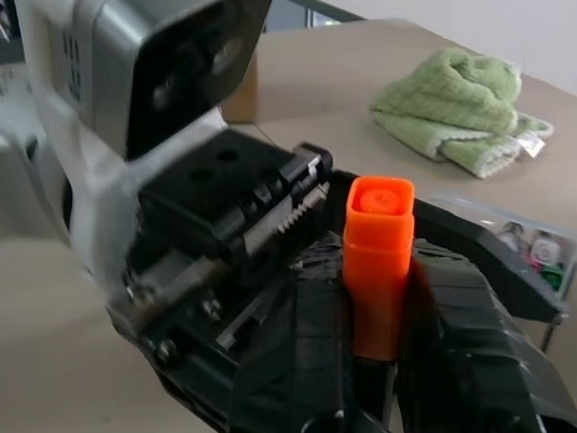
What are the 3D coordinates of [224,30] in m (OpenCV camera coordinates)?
(-0.014, -0.040, 0.107)

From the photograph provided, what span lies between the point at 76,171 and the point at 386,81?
1.657 feet

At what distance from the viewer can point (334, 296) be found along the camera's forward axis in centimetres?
7.3

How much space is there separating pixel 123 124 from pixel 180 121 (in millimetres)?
23

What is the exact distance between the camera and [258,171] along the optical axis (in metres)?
0.139

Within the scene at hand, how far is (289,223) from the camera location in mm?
145

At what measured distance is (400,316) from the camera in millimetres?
80

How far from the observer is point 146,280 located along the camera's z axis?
132 millimetres

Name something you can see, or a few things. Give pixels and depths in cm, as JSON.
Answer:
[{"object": "orange-ended pen", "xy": [375, 268], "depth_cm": 7.7}]

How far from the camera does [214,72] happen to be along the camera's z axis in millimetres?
121

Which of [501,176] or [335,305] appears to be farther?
[501,176]

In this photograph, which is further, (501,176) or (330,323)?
(501,176)

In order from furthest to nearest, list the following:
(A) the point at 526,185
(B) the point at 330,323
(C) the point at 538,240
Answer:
(A) the point at 526,185, (C) the point at 538,240, (B) the point at 330,323

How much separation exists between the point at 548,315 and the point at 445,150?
0.317 meters

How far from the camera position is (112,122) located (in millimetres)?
107

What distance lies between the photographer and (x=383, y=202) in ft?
0.263

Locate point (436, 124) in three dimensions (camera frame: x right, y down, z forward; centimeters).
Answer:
(13.5, -8.4, 43.8)
